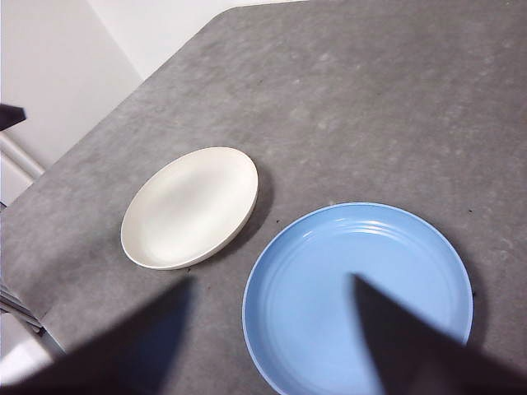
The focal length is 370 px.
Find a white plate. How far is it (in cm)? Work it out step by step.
Position in the image: (191, 209)
Edges: (126, 252), (255, 166)
Apparent size = sqrt((255 - 126)^2 + (252 - 166)^2) = 155 px
True size ≈ 19.5 cm
Distance = focal length * true size / apparent size = 370 * 19.5 / 155 = 46.5 cm
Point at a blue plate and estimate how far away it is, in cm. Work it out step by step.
Position in the image: (302, 332)
Edges: (244, 299), (471, 299)
Apparent size = 471 - 244 = 227 px
True size ≈ 19.8 cm
Distance = focal length * true size / apparent size = 370 * 19.8 / 227 = 32.3 cm
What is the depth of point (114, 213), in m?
0.573
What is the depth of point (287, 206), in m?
0.452
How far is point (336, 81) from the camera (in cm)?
57.6
